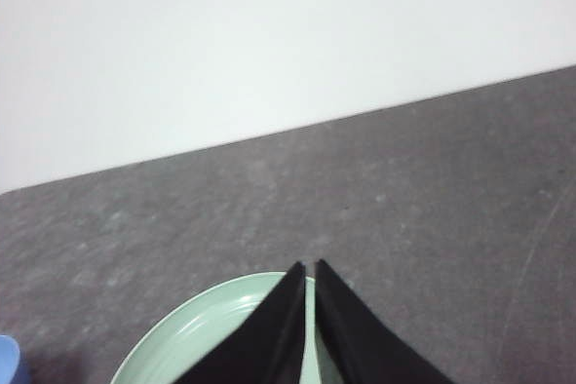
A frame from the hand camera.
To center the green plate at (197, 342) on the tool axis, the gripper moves 9.7 centimeters left and 20.7 centimeters down.
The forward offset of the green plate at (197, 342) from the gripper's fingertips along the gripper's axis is 20.0 centimeters.
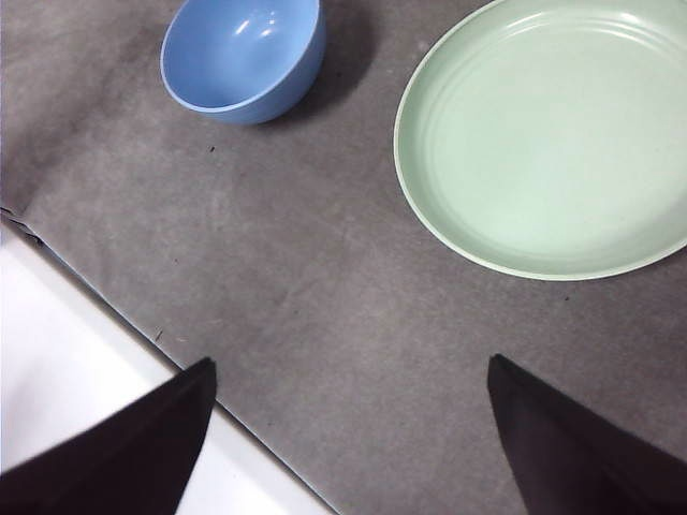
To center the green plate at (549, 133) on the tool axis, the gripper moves 12.5 centimeters right and 3.3 centimeters up.
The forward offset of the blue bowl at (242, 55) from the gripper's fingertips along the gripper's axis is 34.8 centimeters.
